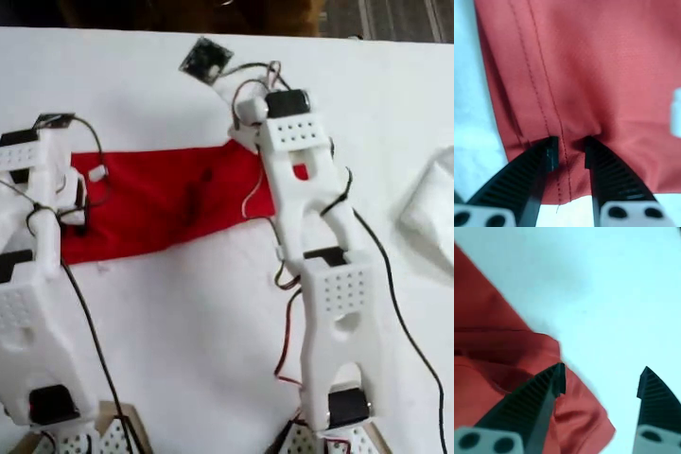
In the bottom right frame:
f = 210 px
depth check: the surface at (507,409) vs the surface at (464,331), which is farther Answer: The surface at (464,331).
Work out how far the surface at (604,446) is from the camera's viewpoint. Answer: 21 cm.
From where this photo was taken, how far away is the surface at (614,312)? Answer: 21 cm.
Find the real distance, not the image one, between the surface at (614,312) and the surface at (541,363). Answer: 9 cm.
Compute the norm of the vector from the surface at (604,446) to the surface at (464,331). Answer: 16 cm.
